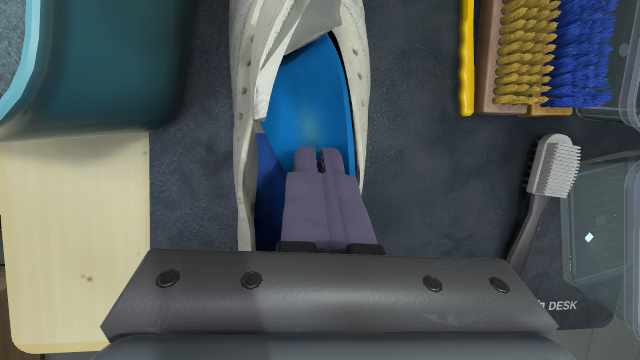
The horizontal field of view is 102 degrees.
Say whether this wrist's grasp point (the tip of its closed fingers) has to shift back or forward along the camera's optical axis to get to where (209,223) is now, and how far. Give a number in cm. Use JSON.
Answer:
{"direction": "forward", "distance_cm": 6.7}

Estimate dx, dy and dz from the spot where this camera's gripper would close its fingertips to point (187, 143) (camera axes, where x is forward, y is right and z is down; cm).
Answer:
(5.6, -10.4, -2.2)

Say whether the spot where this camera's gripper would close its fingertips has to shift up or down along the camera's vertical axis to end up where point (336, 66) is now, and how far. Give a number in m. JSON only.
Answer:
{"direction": "up", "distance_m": 0.059}

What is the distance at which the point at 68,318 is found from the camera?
216 mm

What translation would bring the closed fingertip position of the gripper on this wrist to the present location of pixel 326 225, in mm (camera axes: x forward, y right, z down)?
(-61, 5, 23)

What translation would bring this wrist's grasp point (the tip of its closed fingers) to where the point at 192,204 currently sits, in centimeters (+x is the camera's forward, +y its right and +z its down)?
(6.3, -10.3, 2.7)

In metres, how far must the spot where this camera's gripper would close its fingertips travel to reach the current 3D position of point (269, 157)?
0.07

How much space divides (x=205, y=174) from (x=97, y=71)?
0.12 m

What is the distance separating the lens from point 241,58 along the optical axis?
0.15 m

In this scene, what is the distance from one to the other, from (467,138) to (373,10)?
0.465 feet

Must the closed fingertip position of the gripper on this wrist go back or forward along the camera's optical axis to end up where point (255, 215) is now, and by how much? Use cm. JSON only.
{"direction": "forward", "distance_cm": 5.9}

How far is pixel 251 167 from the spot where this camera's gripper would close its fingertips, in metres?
0.06

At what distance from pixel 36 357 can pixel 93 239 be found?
106.0cm

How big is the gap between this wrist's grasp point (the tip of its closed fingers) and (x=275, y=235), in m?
0.09

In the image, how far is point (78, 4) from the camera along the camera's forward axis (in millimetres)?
83

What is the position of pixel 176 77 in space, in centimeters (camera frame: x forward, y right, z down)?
(17.2, -9.5, -6.8)

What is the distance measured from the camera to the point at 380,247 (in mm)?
83

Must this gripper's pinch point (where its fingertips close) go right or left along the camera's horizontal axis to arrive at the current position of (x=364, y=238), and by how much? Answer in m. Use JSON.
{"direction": "right", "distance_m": 0.017}

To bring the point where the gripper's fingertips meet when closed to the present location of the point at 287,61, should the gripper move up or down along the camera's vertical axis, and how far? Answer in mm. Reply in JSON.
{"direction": "up", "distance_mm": 73}

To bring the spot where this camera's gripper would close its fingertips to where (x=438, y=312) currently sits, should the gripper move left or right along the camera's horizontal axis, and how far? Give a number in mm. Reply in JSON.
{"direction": "right", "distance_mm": 28}
